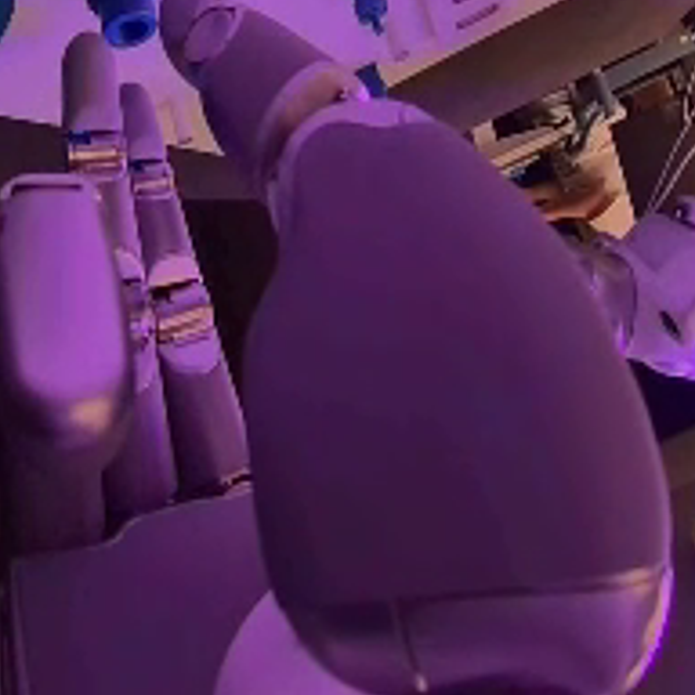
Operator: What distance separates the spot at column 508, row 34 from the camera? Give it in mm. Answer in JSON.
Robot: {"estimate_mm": 318}
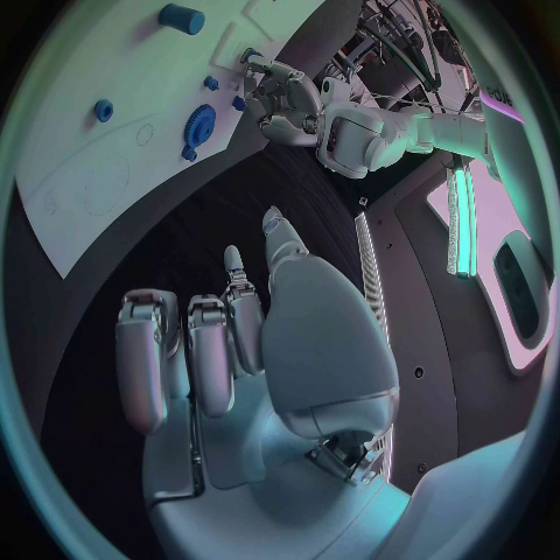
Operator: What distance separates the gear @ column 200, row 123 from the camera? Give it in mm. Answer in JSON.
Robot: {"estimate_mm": 175}
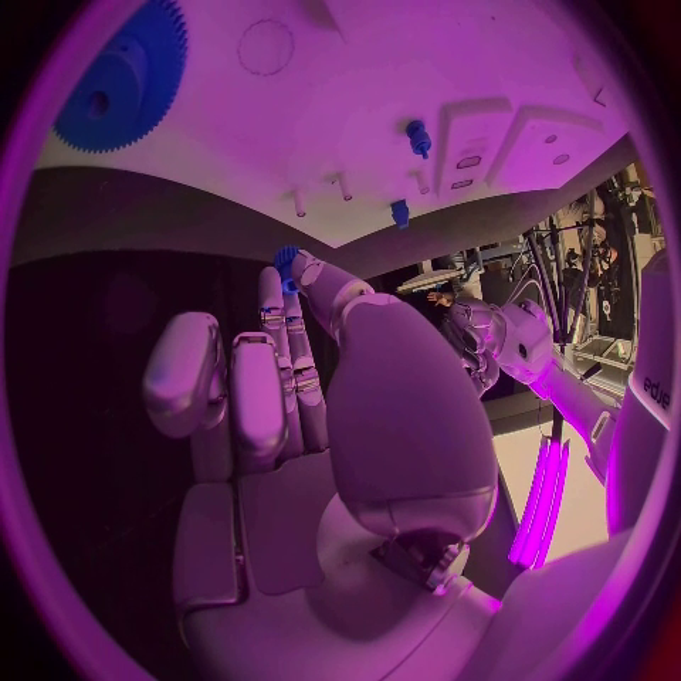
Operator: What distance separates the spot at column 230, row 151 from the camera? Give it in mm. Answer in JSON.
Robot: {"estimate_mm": 84}
